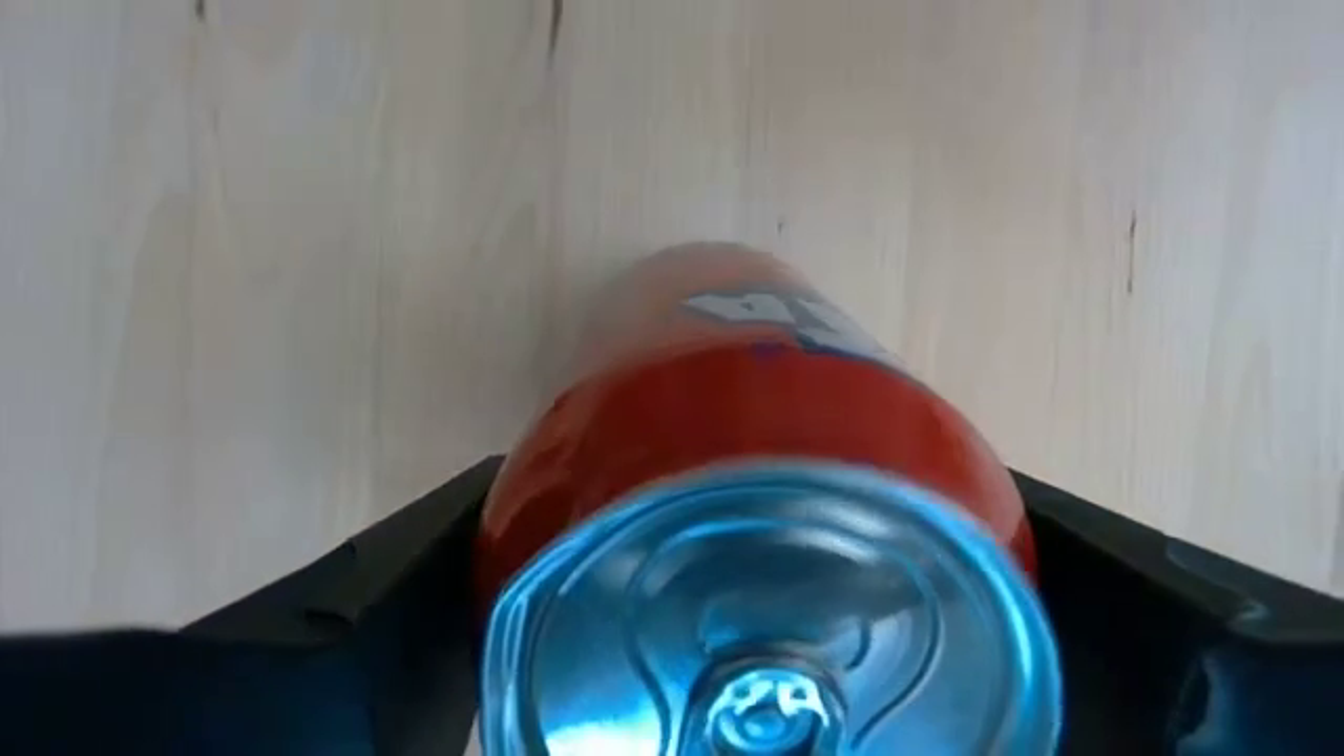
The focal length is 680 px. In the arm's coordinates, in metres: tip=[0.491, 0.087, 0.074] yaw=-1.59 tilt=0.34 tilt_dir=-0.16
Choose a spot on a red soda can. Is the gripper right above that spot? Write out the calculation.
Red soda can: at (759, 559)
Spot straight below the gripper: (736, 494)
Offset right in the image ≈ -0.005 m, ignoring height (the point only appears right of the landing spot because of the viewpoint)
Offset up in the image ≈ 0.003 m
Image right, in the arm's axes = (cos(yaw), sin(yaw)) = (cos(-1.59), sin(-1.59)) = (-0.019, -1.000)
Image up, in the arm's axes = (-sin(yaw), cos(yaw)) = (1.000, -0.019)
Move = offset right × image right + offset up × image up = -0.005 × (-0.019, -1.000) + 0.003 × (1.000, -0.019) = (0.003, 0.005) m
Target = tip + move = (0.491, 0.087) + (0.003, 0.005) = (0.494, 0.092) m
Length of the move = √(0.003² + 0.005²) = 0.006 m
Lined up (within 0.02 m)? 0.006 < 0.02, so yes
